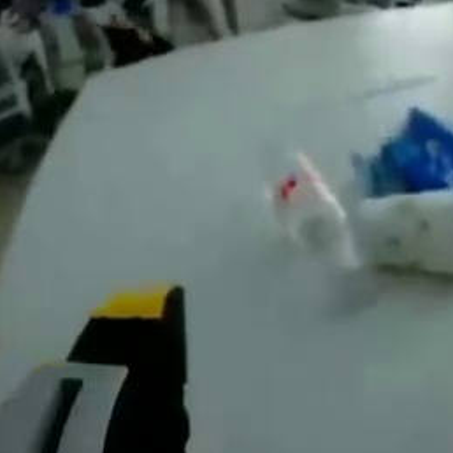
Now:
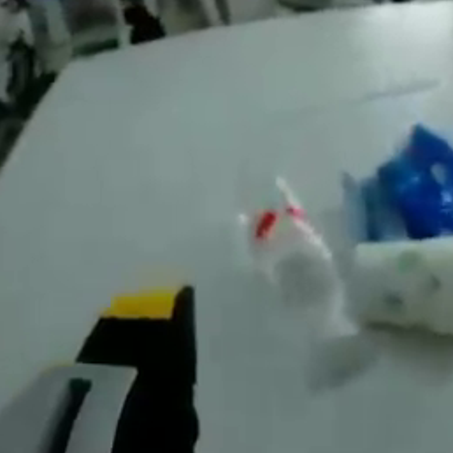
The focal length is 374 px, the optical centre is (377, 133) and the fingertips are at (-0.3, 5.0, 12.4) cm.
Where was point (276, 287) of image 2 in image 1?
[297, 242]
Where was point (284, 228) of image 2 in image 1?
[304, 189]
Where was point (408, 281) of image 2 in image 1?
[403, 225]
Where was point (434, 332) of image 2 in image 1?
[426, 270]
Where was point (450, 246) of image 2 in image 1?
[436, 197]
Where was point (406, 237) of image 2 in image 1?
[402, 192]
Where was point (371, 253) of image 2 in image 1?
[374, 205]
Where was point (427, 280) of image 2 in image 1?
[418, 223]
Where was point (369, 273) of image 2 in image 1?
[373, 220]
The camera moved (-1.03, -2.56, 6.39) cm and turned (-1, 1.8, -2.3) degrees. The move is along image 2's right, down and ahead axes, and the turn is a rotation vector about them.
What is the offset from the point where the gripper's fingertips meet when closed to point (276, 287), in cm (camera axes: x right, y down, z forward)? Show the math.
Match in image 1: (297, 242)
Lens distortion: too large to triangulate
Depth ≈ 25.5 cm
Right of the camera ≈ -7.6 cm
Down from the camera ≈ 11.5 cm
Offset = (right, down, depth) − fingertips = (-7.6, 11.5, 25.5) − (-0.3, 5.0, 12.4) = (-7.3, 6.5, 13.1) cm
Between the fingers? no
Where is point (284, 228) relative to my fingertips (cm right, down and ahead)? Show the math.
Match in image 1: (304, 189)
Lens distortion: small
With the camera's turn undone = (304, 189) rotated by (1, -1.8, 2.3) degrees = (290, 179)
Disparity in y = 179 − 228 = -49 px
Pixels from centre = 179 − 133 = 46 px
Depth = (focal length × move down − pixels from centre × move ahead) / disparity = (374 × (-2.56) − 46 × 6.39) / (-49) = (-957.44 − 293.94) / (-49) = -1251.38 / (-49) = 25.5 cm
Right of the camera ≈ -6.6 cm
Down from the camera ≈ 6.8 cm
Offset = (right, down, depth) − fingertips = (-6.6, 6.8, 25.5) − (-0.3, 5.0, 12.4) = (-6.3, 1.8, 13.1) cm
Between the fingers? no
